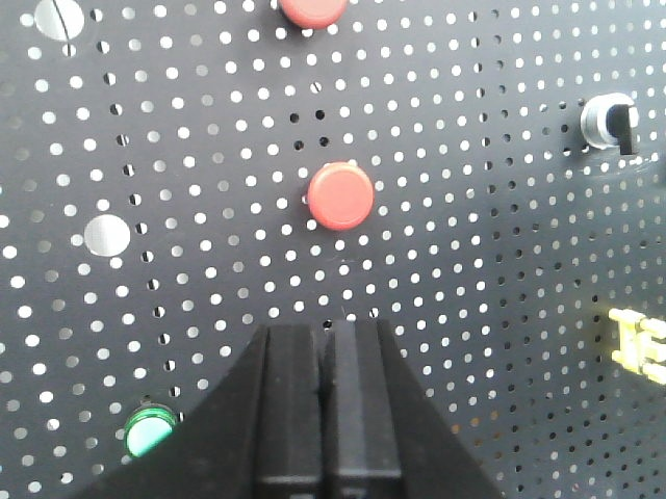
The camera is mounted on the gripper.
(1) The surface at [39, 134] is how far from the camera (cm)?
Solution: Roughly 25.7 cm from the viewpoint.
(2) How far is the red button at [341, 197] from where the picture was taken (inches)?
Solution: Its depth is about 11.3 in.
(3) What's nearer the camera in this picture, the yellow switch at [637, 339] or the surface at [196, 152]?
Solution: I'd say the surface at [196, 152].
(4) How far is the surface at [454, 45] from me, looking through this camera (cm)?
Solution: Around 32.1 cm.
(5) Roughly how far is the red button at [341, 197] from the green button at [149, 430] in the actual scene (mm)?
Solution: It comes to 163 mm.
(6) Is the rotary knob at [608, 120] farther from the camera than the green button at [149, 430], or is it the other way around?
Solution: The rotary knob is further.
